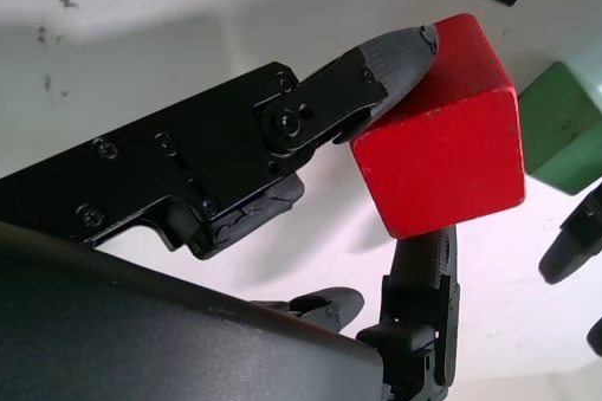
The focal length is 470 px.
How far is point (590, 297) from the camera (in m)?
0.49
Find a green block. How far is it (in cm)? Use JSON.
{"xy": [573, 144], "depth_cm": 23.0}
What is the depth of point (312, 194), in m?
0.29
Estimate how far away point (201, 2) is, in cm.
18.3
